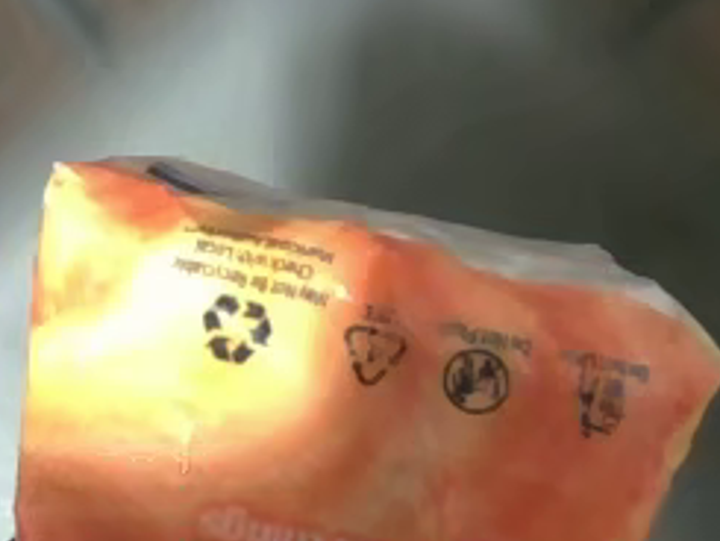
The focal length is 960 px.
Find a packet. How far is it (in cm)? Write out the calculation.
Position in the image: (368, 401)
Edges: (20, 447), (659, 501)
Span in the image = sqrt((659 - 20)**2 + (501 - 447)**2) = 641 px
Actual span ~ 4.5 cm
Depth = focal length * actual span / span in the image = 960 * 4.5 / 641 = 6.7 cm
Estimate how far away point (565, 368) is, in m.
0.063
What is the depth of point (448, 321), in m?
0.064
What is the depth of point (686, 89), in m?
0.165
